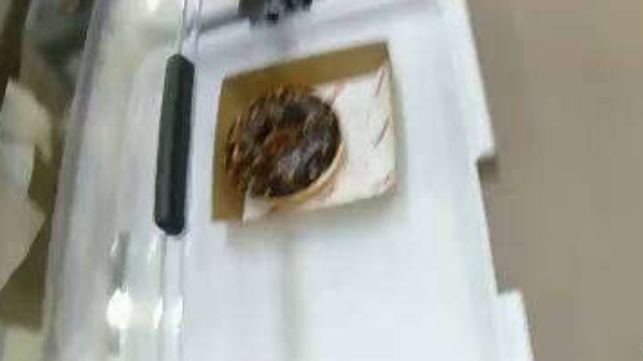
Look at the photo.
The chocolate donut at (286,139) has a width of 0.090 m.
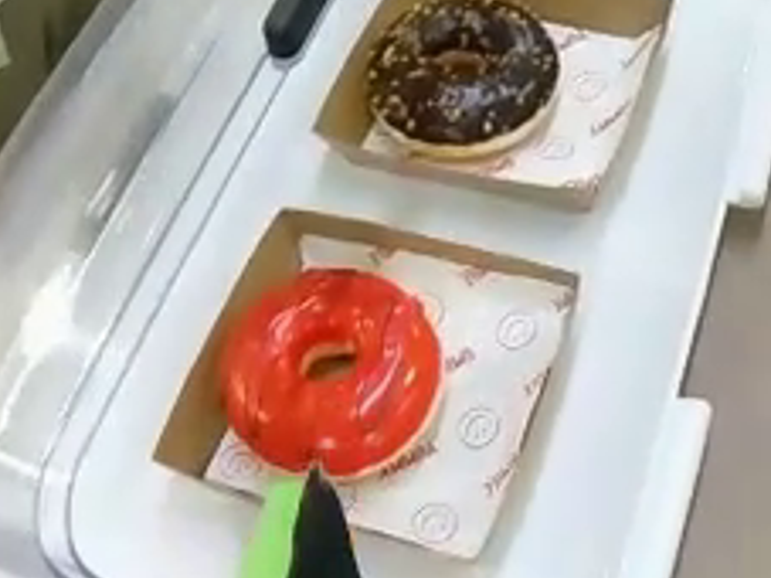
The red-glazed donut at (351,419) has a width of 0.090 m.
